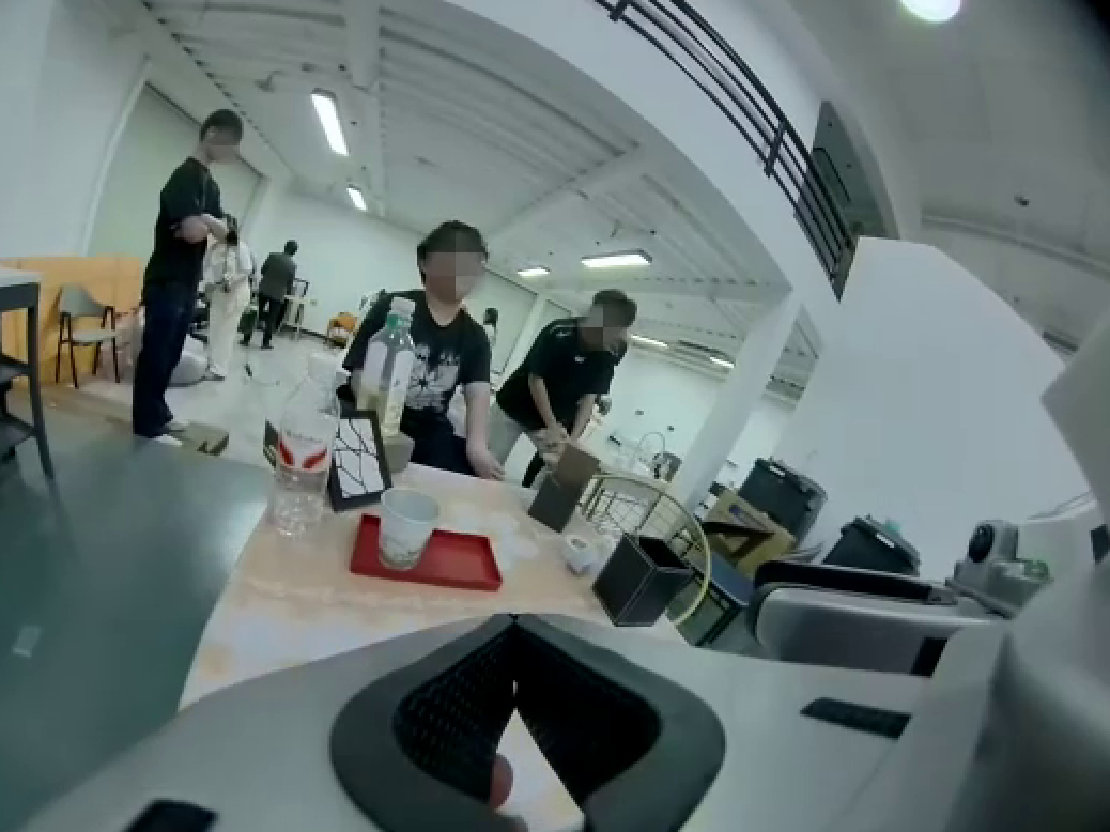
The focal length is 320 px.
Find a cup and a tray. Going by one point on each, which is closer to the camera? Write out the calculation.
Cup: at (405, 529), depth ~ 35.1 cm
Tray: at (445, 559), depth ~ 43.0 cm
Compare the depths: 35.1 < 43.0
Answer: cup
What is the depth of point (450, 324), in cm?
101.6
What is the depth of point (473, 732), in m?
0.078
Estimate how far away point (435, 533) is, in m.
0.467
